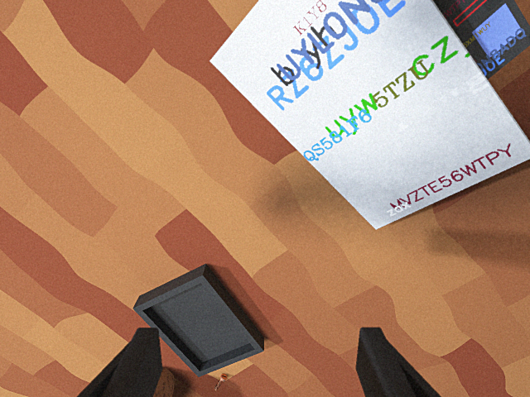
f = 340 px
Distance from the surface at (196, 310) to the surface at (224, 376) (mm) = 75 mm
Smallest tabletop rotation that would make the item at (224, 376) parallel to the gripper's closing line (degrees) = 63°
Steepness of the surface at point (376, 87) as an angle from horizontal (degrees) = 20°
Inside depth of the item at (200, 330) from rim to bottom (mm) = 8 mm
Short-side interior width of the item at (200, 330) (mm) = 49 mm
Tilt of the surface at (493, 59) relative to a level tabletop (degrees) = 0°
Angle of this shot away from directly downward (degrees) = 25°
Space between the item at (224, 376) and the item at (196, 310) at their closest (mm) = 17 mm
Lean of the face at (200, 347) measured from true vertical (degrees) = 90°
